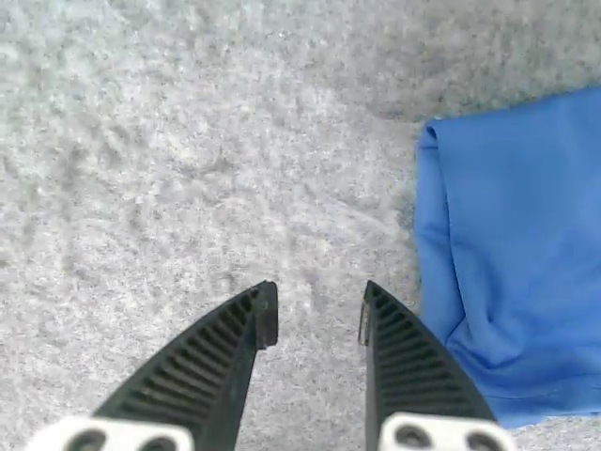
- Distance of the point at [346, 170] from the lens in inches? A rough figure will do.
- 8 inches.
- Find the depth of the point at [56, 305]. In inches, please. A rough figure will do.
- It's about 9 inches away.
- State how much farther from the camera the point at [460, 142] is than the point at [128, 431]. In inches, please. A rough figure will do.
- Around 4 inches, I think.
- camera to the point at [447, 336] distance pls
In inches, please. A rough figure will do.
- 8 inches or so.
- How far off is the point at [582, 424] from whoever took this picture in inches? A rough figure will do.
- About 10 inches.
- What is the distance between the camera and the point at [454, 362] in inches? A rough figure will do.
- Looks like 4 inches.
